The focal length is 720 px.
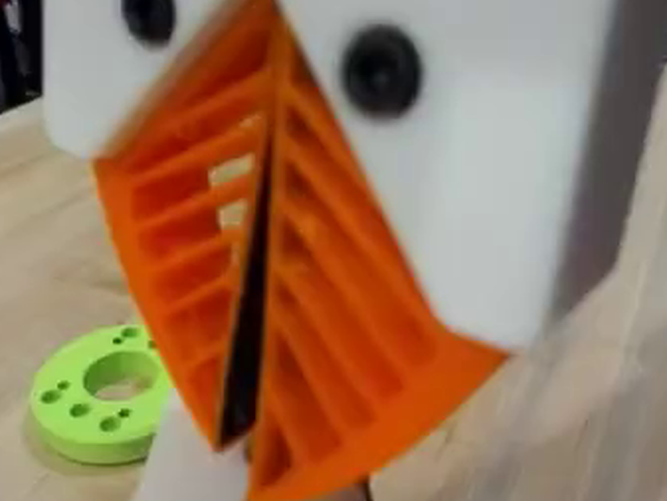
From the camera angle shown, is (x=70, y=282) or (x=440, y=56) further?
(x=70, y=282)

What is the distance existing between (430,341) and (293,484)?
42 millimetres

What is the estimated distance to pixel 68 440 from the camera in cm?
34.5

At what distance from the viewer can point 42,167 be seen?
618 millimetres

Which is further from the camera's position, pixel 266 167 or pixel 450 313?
pixel 266 167

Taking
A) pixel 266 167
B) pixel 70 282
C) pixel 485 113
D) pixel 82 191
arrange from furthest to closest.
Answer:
pixel 82 191 > pixel 70 282 > pixel 266 167 > pixel 485 113

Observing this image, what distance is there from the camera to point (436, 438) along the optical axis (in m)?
0.371

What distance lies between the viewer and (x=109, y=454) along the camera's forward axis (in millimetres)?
347

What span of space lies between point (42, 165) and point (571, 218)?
60.1 cm

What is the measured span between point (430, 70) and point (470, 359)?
4.1 cm

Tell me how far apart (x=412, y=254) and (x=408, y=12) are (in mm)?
31

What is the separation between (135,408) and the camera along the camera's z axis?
14.13 inches

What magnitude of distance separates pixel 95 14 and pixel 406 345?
2.84 inches

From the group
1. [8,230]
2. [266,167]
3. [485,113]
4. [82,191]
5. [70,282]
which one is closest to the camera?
[485,113]

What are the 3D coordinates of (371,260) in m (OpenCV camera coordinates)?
(0.006, 0.002, 0.108)

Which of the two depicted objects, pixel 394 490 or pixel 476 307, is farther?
pixel 394 490

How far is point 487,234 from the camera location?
0.092 metres

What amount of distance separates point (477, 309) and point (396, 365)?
2.1 cm

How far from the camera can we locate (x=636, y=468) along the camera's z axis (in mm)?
356

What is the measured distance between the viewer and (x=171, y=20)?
0.360 feet

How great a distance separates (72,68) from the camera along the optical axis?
12.0cm

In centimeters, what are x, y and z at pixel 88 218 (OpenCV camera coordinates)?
(-18.3, -2.4, 54.8)

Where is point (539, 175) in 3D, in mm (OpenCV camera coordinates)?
(25, -9, 86)
